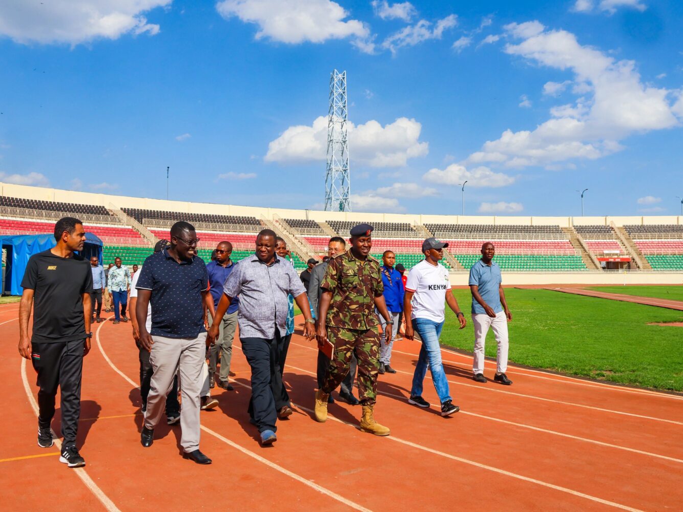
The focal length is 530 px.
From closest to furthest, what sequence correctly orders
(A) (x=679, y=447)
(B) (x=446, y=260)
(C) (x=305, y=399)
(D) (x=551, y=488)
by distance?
(D) (x=551, y=488) < (A) (x=679, y=447) < (C) (x=305, y=399) < (B) (x=446, y=260)

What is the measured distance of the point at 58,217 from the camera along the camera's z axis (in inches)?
1437

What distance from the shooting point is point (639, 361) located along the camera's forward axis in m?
9.94

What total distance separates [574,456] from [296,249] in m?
41.1

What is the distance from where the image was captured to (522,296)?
30.2 m

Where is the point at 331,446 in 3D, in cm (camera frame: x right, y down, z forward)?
(-10, 183, 508)

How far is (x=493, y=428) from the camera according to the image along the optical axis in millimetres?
5787

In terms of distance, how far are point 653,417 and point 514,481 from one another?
3.18 m

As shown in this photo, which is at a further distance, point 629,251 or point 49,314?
point 629,251

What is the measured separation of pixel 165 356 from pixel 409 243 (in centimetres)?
4772

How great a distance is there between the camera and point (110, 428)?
216 inches

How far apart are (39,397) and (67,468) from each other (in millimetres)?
738

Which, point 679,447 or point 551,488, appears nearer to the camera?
point 551,488

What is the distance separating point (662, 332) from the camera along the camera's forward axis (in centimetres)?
1406

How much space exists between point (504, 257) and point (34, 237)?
4094 cm

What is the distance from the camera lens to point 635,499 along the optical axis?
3.93 metres

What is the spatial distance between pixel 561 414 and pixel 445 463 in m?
2.51

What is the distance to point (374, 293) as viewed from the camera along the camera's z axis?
580 cm

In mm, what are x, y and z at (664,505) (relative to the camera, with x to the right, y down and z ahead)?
(2326, 1797, 3840)

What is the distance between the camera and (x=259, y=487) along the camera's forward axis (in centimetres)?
404

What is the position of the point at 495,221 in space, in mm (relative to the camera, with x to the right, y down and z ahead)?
(18206, -4090, 62893)

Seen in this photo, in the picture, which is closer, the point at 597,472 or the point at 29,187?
the point at 597,472

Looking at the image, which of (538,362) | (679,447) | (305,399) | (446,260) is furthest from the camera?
(446,260)
